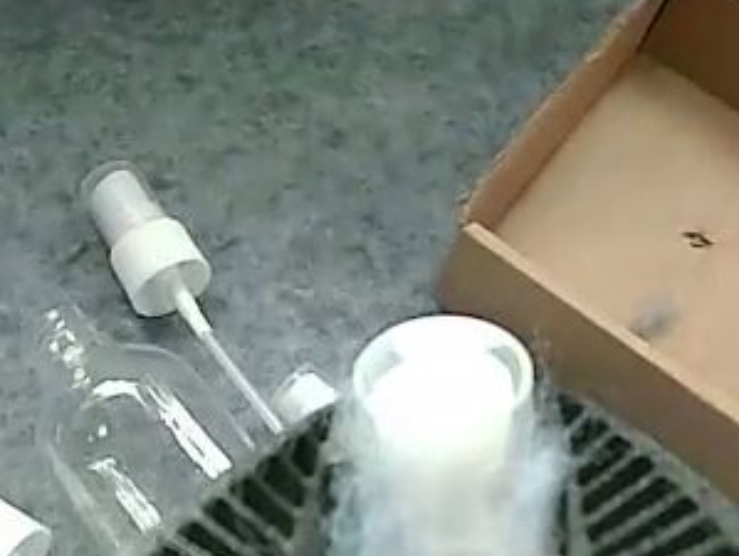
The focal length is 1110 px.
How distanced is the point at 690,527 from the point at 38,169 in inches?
10.32

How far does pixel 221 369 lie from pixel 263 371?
0.011 m

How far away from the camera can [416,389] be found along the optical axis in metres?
0.119

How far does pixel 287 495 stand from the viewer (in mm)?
117

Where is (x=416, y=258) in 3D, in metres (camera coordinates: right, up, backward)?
(0.014, 0.006, -0.338)

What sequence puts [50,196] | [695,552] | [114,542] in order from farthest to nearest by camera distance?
[50,196] > [114,542] > [695,552]

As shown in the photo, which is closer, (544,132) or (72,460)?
(72,460)

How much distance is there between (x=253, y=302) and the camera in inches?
12.53

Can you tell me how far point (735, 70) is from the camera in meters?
0.387

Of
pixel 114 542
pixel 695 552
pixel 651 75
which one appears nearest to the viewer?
pixel 695 552

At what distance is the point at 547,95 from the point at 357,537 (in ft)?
0.949

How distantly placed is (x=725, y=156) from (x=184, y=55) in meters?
0.188

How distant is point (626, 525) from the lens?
0.103 m

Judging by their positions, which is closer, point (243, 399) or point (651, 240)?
point (243, 399)

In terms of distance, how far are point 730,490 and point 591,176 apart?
11.3 cm

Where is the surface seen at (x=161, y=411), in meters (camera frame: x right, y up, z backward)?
(-0.054, -0.035, -0.296)

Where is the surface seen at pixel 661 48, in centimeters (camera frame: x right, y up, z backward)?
(10.5, 8.3, -39.7)

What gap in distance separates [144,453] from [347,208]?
9.8 centimetres

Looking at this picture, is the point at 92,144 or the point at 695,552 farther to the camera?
the point at 92,144

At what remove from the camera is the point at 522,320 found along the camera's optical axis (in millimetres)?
310

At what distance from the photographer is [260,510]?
113 mm

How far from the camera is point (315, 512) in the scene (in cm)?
11.4

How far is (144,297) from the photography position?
0.300 metres
